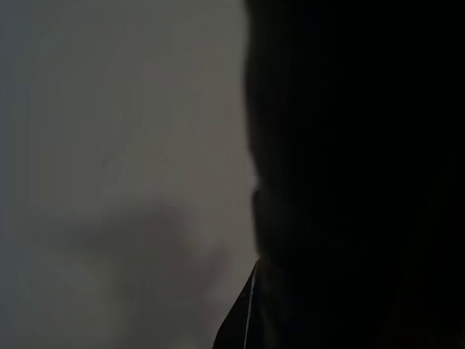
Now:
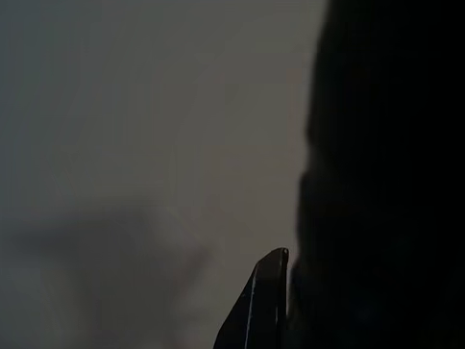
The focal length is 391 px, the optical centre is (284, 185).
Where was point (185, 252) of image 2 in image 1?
[116, 315]
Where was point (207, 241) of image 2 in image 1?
[129, 302]
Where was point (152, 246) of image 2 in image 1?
[84, 320]
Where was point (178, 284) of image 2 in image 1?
[124, 340]
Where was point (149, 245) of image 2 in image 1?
[81, 320]
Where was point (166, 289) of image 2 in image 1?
[116, 348]
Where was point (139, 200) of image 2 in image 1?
[52, 290]
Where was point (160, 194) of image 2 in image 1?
[68, 281]
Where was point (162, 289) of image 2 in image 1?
out of view
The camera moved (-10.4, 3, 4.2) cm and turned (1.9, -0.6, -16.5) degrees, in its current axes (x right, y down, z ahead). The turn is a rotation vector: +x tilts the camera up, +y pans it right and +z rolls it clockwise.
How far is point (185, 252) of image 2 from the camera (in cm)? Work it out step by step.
Match in image 1: (116, 315)
Lens distortion: small
With the camera's turn undone = (116, 315) rotated by (-1.9, 0.6, 16.5) degrees = (87, 276)
Parallax in x = 87 - 185 = -98 px
Pixels from centre = 87 - 284 = -197 px
Depth = (focal length × move right - pixels from centre × move ahead) / parallax = (391 × (-10.4) - (-197) × 4.2) / (-98) = (-4066.4 - (-827.4)) / (-98) = -3239 / (-98) = 33.1 cm
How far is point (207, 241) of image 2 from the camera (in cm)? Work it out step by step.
Match in image 1: (129, 302)
Lens distortion: small
With the camera's turn undone = (129, 302) rotated by (-1.9, 0.6, 16.5) degrees = (104, 267)
Parallax in x = 104 - 207 = -103 px
Pixels from centre = 104 - 284 = -180 px
Depth = (focal length × move right - pixels from centre × move ahead) / parallax = (391 × (-10.4) - (-180) × 4.2) / (-103) = (-4066.4 - (-756)) / (-103) = -3310.4 / (-103) = 32.1 cm
